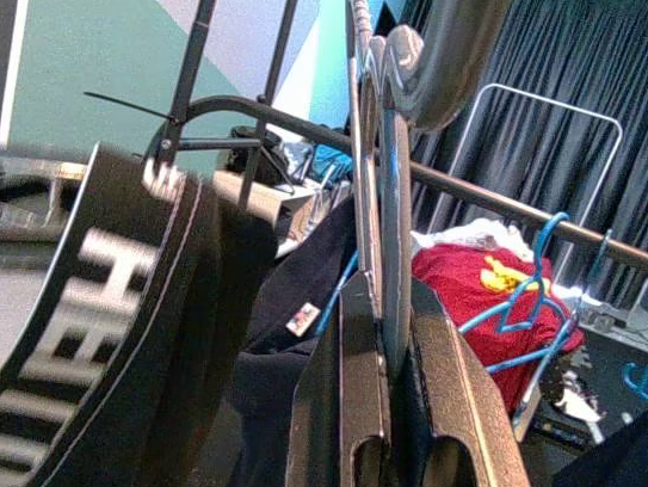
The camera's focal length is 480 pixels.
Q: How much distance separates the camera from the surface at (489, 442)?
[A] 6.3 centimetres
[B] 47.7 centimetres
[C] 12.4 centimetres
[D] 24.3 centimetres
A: A
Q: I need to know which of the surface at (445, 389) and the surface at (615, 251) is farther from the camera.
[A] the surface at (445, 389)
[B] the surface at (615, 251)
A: B
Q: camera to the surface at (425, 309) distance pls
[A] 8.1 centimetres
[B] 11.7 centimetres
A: A
